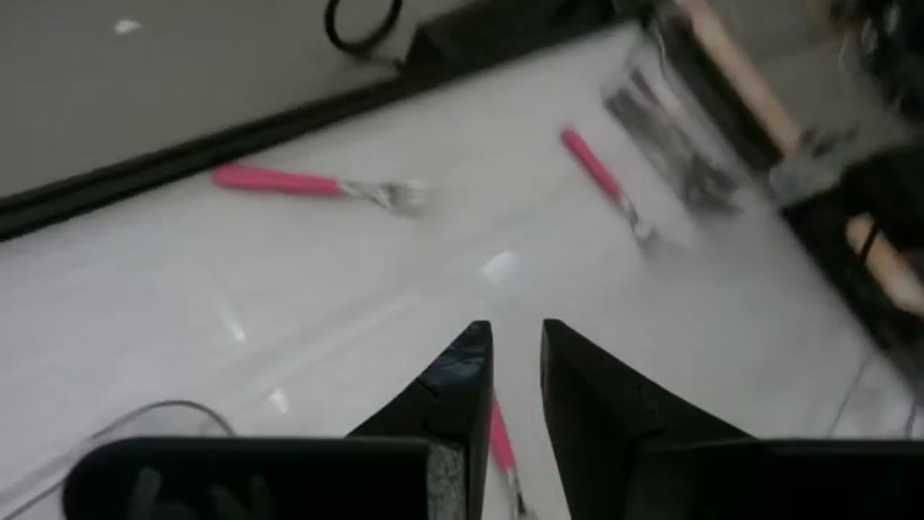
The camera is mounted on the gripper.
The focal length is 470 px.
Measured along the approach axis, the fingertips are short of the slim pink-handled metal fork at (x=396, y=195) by 32.4 centimetres.
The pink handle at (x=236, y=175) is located 33.8 centimetres from the end effector's fingertips.
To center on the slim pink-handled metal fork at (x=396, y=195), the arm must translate left.
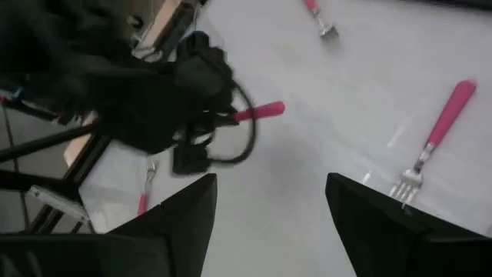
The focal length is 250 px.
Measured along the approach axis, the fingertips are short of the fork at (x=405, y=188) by 17.1 centimetres.
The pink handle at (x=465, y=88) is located 33.6 centimetres from the end effector's fingertips.
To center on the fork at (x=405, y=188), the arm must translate right.
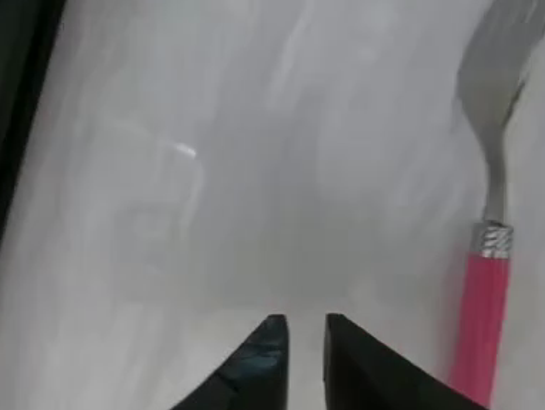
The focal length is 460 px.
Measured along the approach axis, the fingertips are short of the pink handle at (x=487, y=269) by 2.9 centimetres.
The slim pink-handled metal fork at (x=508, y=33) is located 10.1 centimetres from the end effector's fingertips.
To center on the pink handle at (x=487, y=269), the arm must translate right.
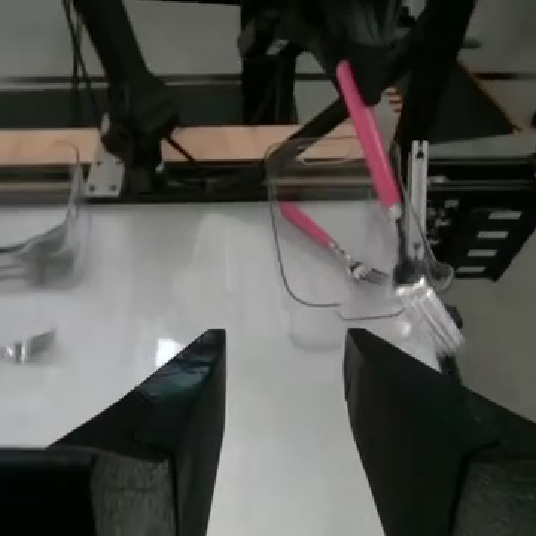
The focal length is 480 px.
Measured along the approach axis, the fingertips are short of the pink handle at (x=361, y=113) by 21.8 centimetres.
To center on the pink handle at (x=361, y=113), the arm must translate right.
